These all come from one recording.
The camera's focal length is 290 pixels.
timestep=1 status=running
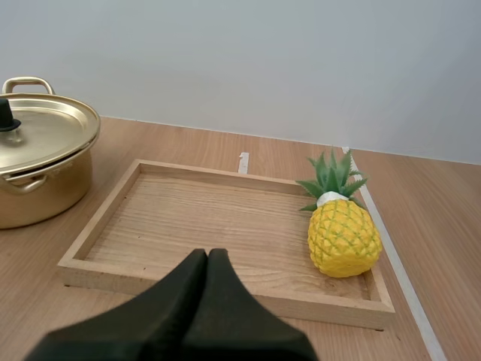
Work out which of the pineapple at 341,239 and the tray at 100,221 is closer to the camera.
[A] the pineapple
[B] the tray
A

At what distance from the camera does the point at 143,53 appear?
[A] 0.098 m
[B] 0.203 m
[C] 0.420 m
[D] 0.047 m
C

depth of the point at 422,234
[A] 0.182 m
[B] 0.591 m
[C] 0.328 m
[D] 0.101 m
C

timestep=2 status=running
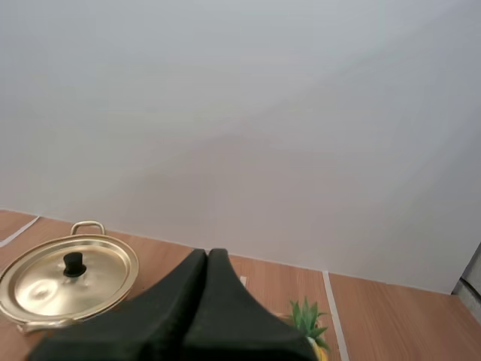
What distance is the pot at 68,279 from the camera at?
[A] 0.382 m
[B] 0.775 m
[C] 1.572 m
A

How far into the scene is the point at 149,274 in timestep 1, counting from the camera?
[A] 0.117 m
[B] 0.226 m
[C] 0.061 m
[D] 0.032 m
B

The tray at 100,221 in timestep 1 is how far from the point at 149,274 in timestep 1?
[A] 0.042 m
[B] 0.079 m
B

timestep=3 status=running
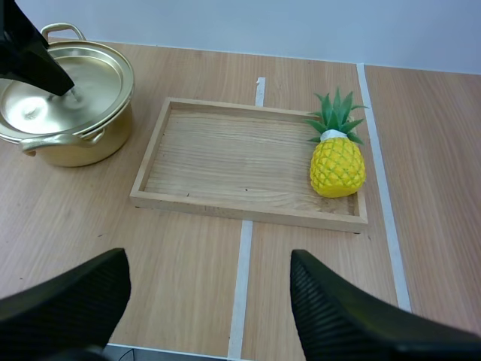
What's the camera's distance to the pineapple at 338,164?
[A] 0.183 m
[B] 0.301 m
B

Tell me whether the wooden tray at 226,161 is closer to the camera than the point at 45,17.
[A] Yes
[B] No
A

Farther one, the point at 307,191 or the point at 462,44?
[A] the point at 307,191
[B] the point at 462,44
B

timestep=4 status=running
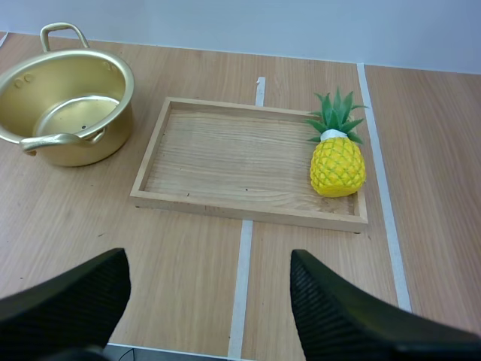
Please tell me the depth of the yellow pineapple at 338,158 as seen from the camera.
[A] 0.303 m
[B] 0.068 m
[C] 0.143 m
A

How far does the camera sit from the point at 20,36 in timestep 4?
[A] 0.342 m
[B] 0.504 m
B

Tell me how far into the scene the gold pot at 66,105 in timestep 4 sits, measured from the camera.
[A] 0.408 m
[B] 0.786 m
A

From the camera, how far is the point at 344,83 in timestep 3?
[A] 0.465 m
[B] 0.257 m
A

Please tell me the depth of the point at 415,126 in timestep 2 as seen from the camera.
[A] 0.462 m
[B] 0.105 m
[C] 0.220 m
A

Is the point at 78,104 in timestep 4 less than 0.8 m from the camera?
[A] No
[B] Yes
B

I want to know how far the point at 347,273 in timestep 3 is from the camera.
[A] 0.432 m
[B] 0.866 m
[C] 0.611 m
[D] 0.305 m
D

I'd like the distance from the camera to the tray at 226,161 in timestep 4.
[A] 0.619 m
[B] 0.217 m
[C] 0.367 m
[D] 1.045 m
C

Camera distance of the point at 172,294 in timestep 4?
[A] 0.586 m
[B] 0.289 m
B

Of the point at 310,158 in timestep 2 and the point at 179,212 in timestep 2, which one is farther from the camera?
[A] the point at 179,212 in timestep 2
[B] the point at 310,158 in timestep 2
A

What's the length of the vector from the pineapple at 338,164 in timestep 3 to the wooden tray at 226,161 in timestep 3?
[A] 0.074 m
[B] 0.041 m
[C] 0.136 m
C

